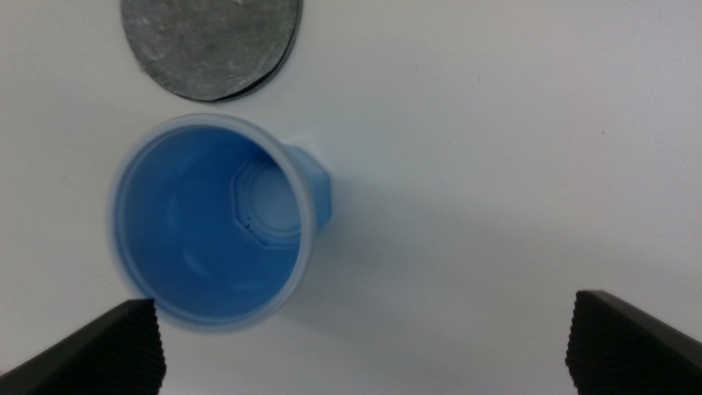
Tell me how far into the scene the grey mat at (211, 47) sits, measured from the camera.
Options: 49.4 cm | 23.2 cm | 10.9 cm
23.2 cm
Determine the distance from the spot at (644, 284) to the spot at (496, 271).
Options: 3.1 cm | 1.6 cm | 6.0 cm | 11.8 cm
6.0 cm
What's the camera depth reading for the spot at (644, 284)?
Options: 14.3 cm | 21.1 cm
21.1 cm
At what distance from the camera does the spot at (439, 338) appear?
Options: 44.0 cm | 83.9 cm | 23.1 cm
23.1 cm
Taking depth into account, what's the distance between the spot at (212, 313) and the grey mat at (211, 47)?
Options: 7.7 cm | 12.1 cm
12.1 cm
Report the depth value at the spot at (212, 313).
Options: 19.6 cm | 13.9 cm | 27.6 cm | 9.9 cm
19.6 cm
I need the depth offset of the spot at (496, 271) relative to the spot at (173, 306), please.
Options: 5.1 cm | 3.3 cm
3.3 cm
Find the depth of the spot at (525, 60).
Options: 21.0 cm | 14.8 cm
21.0 cm
